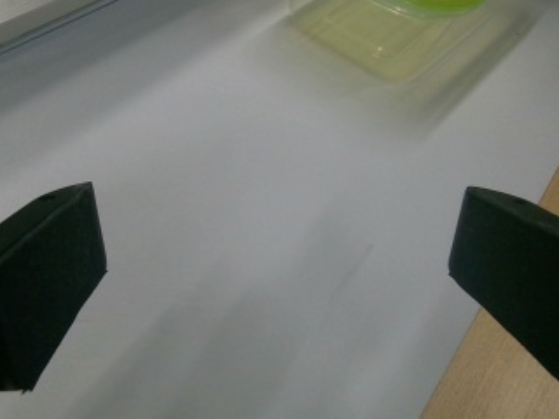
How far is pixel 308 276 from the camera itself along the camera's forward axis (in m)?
0.147

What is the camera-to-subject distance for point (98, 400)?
0.377ft

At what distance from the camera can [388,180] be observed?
0.584ft

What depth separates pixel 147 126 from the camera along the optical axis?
6.97 inches

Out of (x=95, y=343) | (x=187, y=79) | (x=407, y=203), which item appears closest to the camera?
(x=95, y=343)

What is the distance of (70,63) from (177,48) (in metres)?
0.058

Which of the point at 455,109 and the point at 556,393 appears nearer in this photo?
the point at 556,393

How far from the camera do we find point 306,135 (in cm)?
18.7

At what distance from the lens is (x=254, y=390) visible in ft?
0.404

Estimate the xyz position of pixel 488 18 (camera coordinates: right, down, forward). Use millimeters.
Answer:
(139, -128, 263)

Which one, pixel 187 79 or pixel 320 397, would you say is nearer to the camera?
pixel 320 397

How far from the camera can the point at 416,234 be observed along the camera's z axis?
0.164 meters

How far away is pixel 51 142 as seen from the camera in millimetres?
166

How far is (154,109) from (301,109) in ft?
0.242

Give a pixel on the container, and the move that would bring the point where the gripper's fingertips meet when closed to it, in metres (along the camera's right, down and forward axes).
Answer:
[395, 39], offset (0.069, -0.107, 0.126)

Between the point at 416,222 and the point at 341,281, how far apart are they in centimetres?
4.6

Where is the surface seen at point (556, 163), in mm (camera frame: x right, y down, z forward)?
(138, -23, 199)

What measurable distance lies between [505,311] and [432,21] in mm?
229
